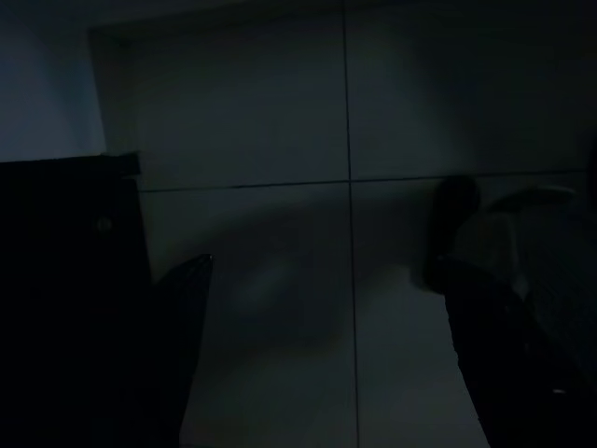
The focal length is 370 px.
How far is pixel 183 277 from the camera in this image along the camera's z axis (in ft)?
0.30

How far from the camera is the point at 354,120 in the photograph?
1.881 feet

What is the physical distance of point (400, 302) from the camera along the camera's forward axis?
0.62m

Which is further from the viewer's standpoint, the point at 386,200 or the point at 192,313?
the point at 386,200

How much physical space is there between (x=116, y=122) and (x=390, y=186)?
0.44 metres

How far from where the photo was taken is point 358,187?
0.59 meters

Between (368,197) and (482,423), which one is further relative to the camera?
(368,197)

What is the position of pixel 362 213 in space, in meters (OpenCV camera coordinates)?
(0.098, -0.022, 0.602)

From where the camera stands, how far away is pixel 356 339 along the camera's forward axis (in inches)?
25.75

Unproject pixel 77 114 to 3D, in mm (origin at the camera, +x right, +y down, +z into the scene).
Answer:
(-322, -162, 530)

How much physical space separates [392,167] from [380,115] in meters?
0.08

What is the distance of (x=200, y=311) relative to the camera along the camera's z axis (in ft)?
0.33

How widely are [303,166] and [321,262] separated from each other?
16.3cm

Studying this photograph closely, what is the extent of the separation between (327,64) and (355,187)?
19.0 centimetres

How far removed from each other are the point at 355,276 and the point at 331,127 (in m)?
0.25

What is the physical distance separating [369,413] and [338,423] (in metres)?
0.07

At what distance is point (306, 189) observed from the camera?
611 mm

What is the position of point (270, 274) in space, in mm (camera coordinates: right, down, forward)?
(-53, 83, 655)

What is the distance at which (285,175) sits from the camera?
612 millimetres

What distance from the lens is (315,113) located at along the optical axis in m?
0.58
